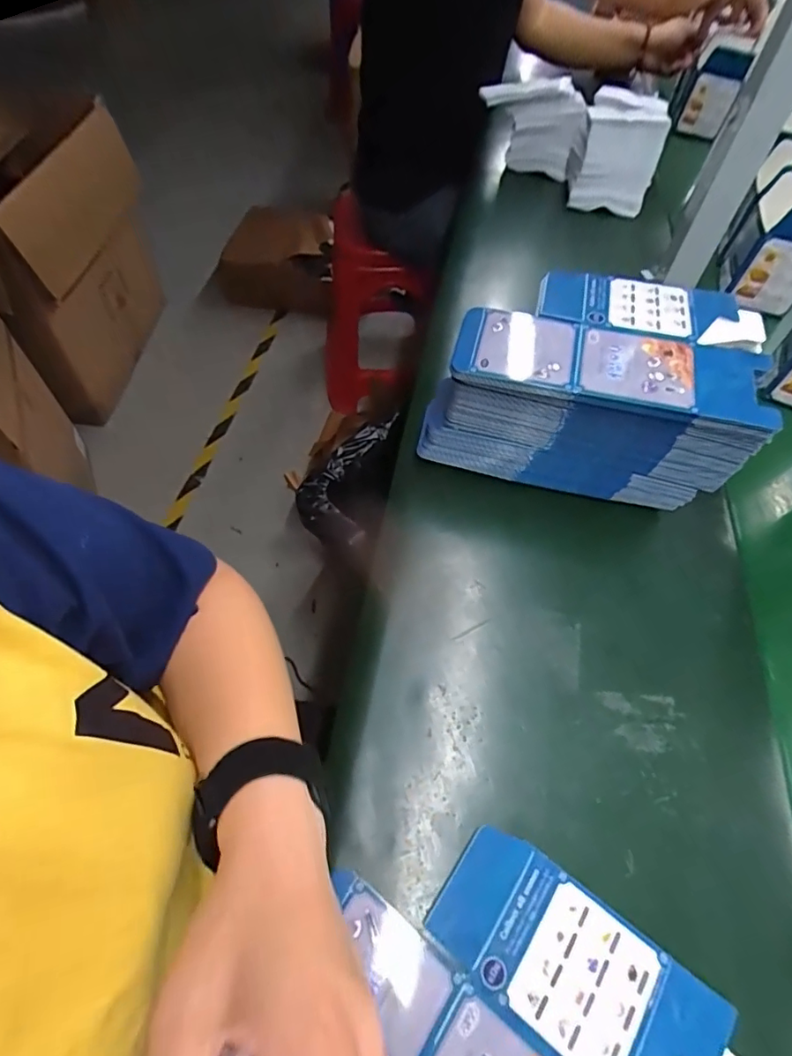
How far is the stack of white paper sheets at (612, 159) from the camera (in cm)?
75.0
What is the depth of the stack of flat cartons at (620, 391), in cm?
47.0
